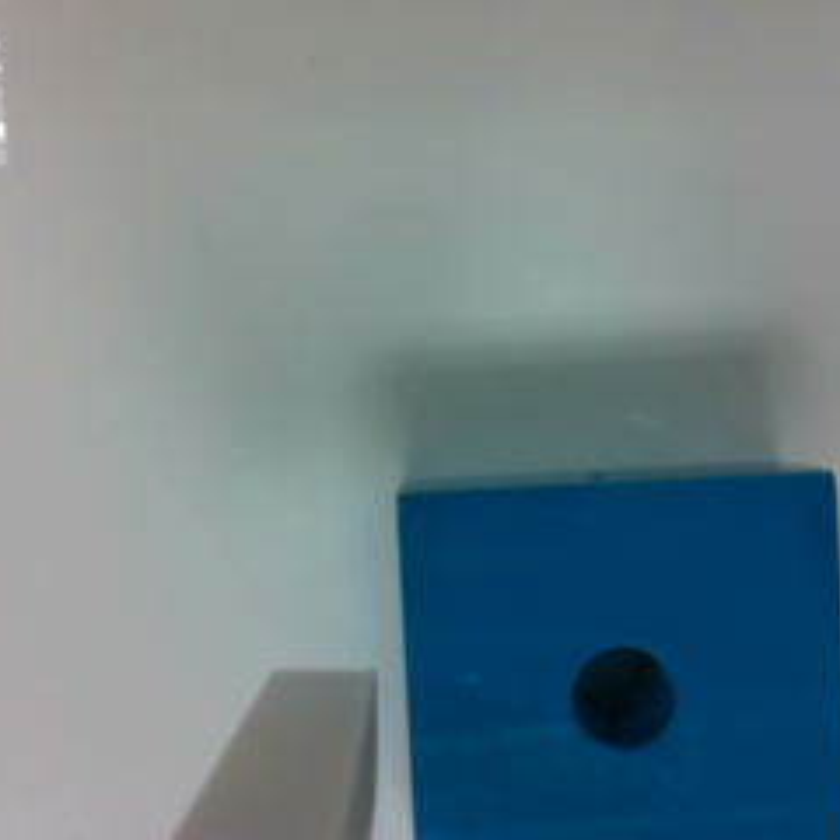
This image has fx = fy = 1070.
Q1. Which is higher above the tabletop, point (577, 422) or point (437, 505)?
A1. point (437, 505)

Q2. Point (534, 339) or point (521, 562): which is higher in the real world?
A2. point (521, 562)

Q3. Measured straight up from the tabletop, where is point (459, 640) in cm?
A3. 3.0

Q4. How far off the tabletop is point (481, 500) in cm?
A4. 3.0

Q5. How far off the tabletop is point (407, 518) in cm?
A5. 3.0

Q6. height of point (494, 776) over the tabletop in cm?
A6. 3.0

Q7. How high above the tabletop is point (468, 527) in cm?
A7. 3.0

